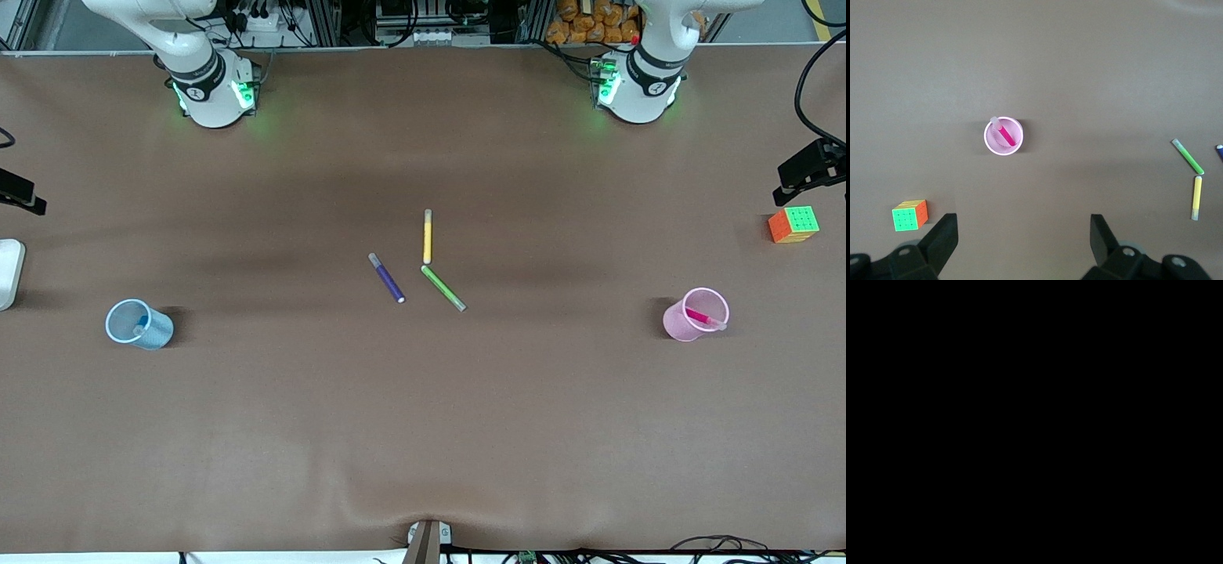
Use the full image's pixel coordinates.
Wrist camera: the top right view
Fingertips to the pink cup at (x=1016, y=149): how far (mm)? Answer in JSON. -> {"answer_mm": 368}
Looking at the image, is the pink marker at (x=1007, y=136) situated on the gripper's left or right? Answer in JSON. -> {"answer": "left"}
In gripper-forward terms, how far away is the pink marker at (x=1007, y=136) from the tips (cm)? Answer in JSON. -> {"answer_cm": 40.8}
